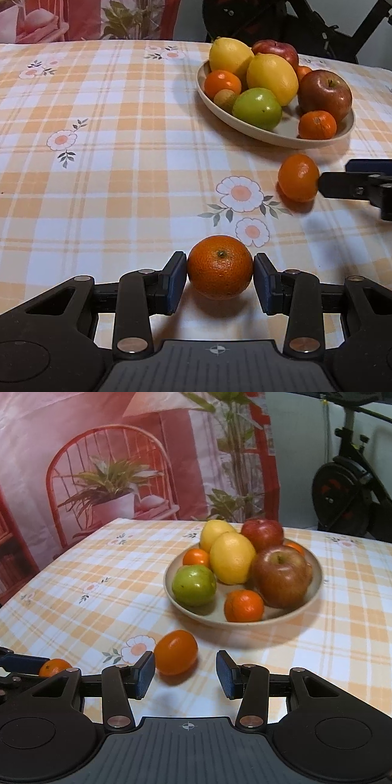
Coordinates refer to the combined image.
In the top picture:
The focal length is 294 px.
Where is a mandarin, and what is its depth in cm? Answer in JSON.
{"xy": [219, 266], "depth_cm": 14.3}
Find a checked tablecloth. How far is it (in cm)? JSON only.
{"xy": [67, 179], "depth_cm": 22.3}
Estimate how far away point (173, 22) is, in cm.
96.4
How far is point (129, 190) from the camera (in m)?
0.227
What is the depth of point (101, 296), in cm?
9.4
